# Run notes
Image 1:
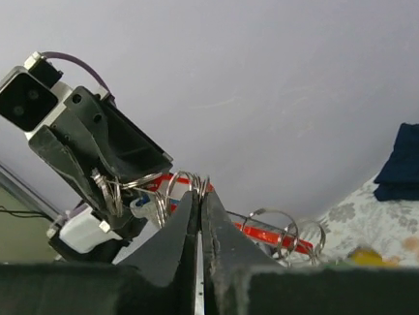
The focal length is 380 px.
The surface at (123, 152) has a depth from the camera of 284 mm.
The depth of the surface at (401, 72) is 799 mm.
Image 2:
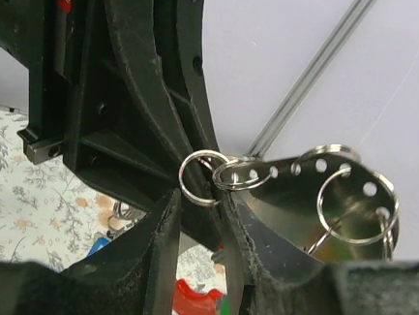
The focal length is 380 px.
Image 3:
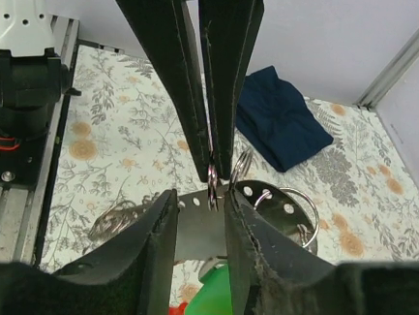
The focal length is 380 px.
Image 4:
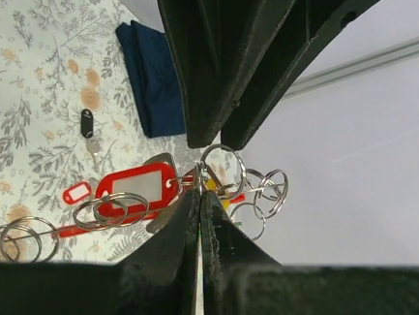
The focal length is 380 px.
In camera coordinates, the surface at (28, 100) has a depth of 497 mm.
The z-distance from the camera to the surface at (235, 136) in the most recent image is 184 mm.
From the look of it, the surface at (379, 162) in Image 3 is 806 mm from the camera.
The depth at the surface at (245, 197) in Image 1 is 875 mm.
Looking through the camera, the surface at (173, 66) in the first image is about 759 mm away.
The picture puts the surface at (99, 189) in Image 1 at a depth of 260 mm.
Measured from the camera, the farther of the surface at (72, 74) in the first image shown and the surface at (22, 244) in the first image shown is the surface at (22, 244) in the first image shown.
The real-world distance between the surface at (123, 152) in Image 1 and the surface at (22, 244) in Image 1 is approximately 2445 mm.
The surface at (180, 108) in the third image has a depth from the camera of 130 mm.
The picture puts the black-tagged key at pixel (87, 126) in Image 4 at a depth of 571 mm.
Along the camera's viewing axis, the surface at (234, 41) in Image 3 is 115 mm out.
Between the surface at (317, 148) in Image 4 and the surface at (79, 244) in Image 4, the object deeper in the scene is the surface at (317, 148) in Image 4.
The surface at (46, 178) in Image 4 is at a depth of 492 mm.
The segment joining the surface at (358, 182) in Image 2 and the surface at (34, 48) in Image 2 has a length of 133 mm.
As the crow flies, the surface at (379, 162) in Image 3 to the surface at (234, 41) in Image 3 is 778 mm.
